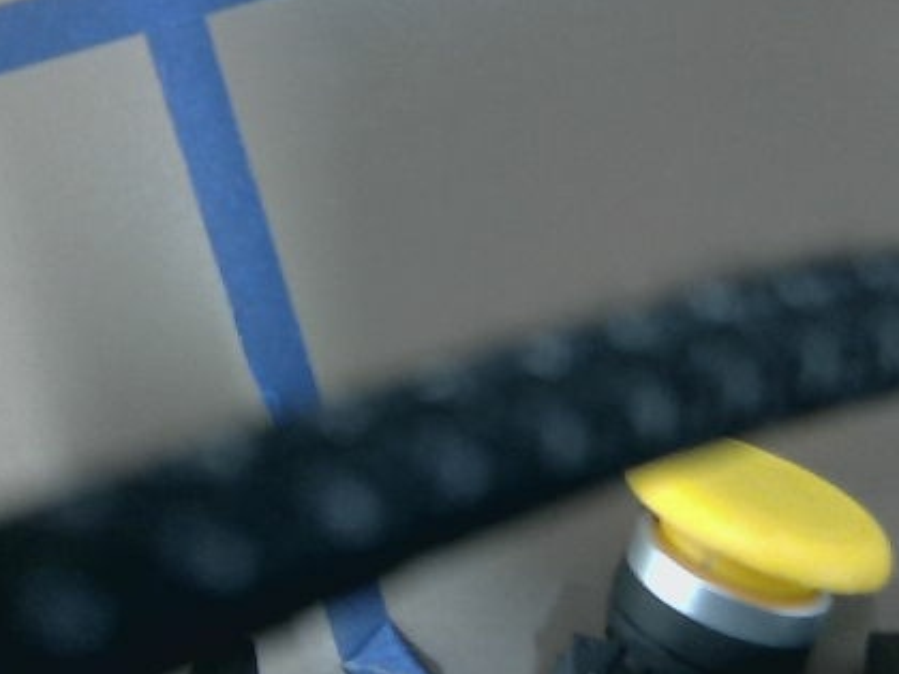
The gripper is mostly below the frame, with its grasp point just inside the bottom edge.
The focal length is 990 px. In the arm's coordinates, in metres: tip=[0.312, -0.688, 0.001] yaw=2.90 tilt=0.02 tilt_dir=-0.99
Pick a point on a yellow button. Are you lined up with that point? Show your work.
Yellow button: at (758, 525)
Spot straight below the gripper: (553, 661)
Gap right in the image ≈ 0.027 m
Gap up in the image ≈ 0.030 m
Image right, in the arm's axes = (cos(yaw), sin(yaw)) = (cos(2.90), sin(2.90)) = (-0.971, 0.239)
Image up, in the arm's axes = (-sin(yaw), cos(yaw)) = (-0.239, -0.971)
Move = gap right × image right + gap up × image up = 0.027 × (-0.971, 0.239) + 0.030 × (-0.239, -0.971) = (-0.033, -0.023) m
Goal = tip + move = (0.312, -0.688) + (-0.033, -0.023) = (0.279, -0.711) m
Distance to move = √((-0.033)² + (-0.023)²) = 0.040 m
Lined up (within 0.02 m)? 0.040 ≥ 0.02, so no
